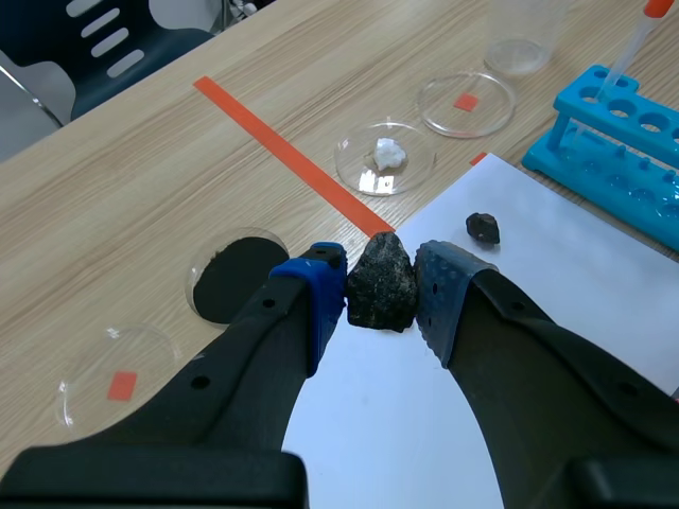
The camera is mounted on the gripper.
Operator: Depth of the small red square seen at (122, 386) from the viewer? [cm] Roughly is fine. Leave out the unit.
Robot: 31
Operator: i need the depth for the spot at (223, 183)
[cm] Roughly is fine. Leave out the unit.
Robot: 40
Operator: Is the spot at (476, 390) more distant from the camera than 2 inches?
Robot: Yes.
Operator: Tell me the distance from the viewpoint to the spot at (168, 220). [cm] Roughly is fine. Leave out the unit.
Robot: 39
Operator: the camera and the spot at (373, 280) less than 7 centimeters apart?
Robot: No.
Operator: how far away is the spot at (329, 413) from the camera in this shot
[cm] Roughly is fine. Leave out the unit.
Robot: 28
